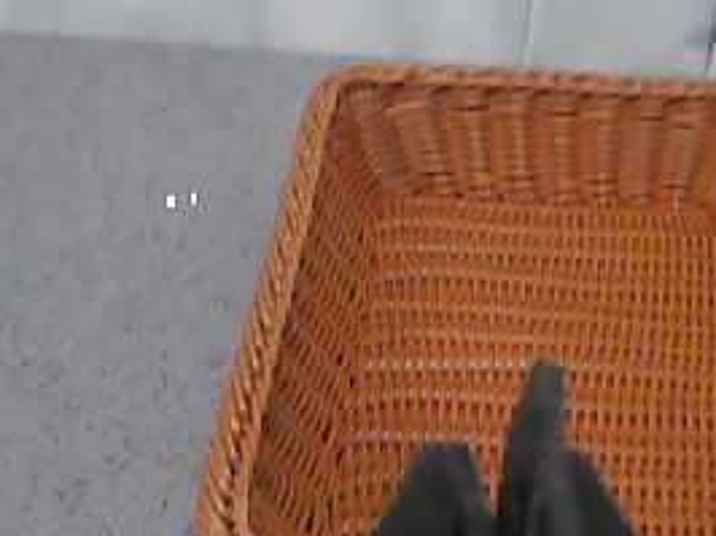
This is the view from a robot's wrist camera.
What's the depth to point column 278, row 491? (Unit: centimetres)
Answer: ~44.6 cm
What's the depth to point column 343, row 443? (Unit: centimetres)
Answer: ~50.5 cm
What's the depth to point column 49, row 373? (Unit: centimetres)
Answer: ~55.9 cm
What's the depth to point column 386, row 329? (Unit: centimetres)
Answer: ~56.5 cm
